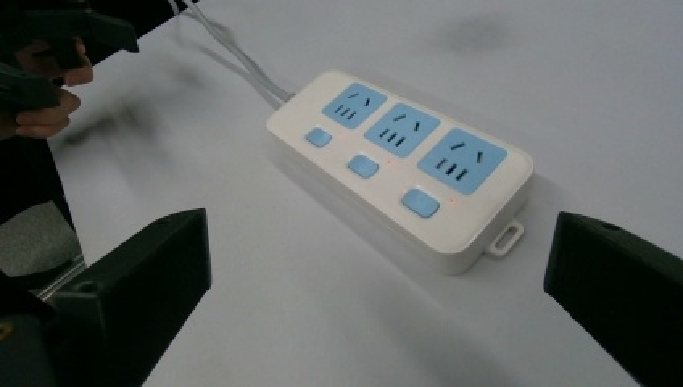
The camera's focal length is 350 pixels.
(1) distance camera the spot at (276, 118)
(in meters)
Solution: 0.250 meters
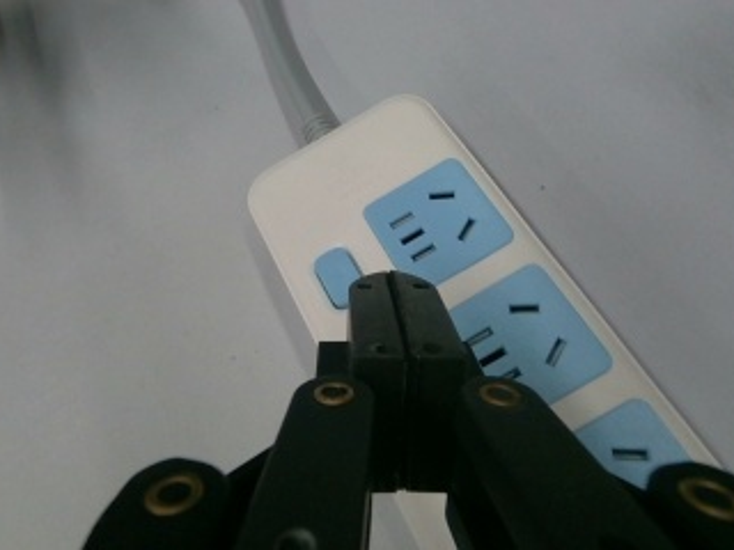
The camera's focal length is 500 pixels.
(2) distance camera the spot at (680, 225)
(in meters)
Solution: 0.167 meters
